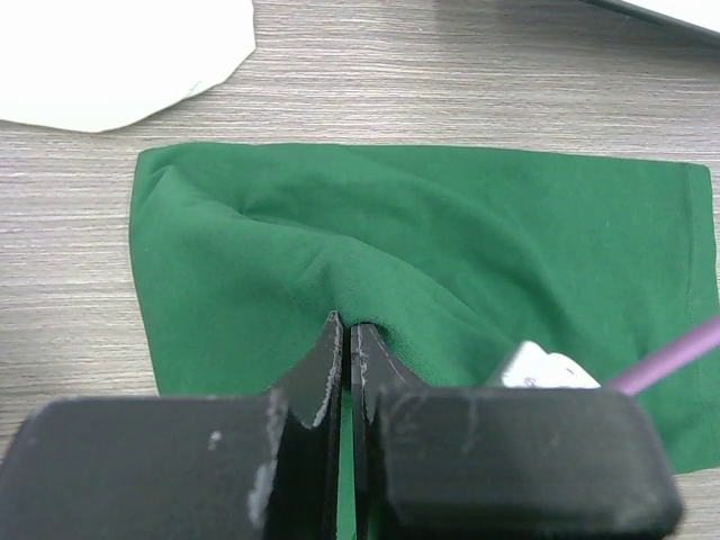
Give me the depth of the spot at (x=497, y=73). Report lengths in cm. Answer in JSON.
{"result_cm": 35.2}
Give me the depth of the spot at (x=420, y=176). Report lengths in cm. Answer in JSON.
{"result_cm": 32.4}
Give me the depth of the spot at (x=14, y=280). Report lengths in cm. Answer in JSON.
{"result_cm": 28.7}
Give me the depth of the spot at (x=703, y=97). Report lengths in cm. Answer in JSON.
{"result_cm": 37.0}
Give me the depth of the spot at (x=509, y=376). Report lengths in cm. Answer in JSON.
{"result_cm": 16.9}
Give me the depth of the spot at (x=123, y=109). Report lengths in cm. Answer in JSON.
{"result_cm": 29.6}
